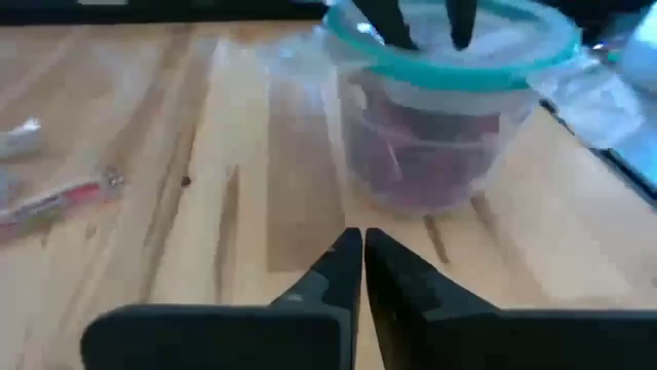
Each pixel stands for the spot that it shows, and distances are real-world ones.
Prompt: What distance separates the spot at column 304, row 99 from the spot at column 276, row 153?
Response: roughly 0.079 m

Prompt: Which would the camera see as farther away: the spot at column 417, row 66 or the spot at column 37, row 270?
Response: the spot at column 37, row 270

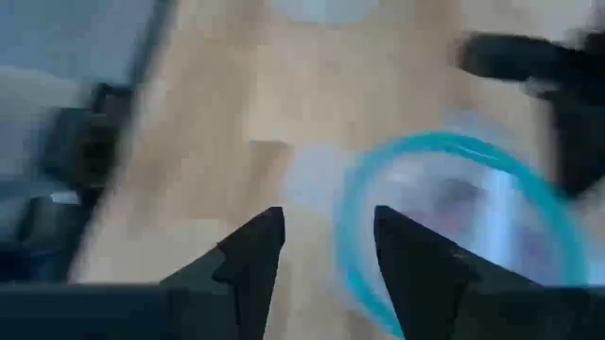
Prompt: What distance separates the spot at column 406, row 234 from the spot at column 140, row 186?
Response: roughly 0.229 m

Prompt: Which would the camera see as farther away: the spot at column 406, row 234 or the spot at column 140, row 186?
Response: the spot at column 140, row 186

